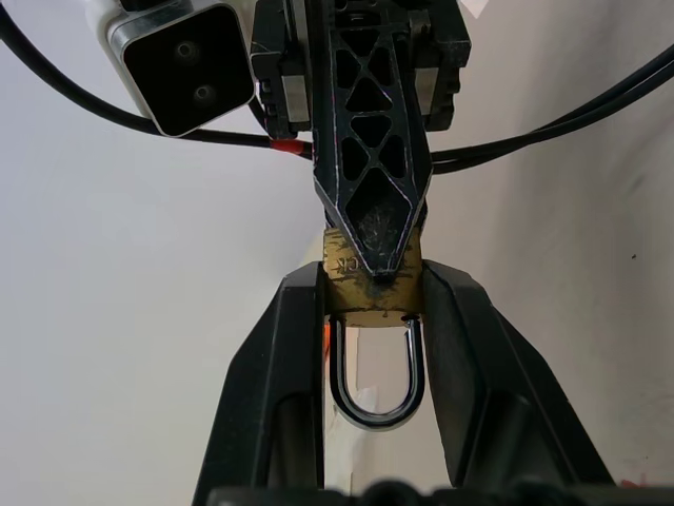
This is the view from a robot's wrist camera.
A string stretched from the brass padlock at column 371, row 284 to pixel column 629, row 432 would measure 12.2 cm.
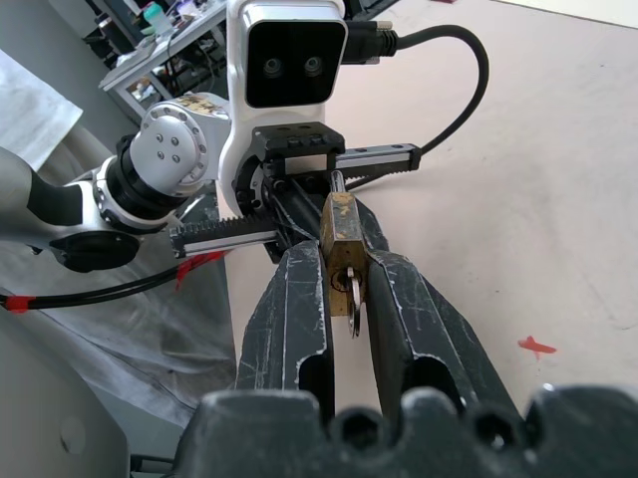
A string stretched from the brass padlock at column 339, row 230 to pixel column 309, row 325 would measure 3.1 cm.
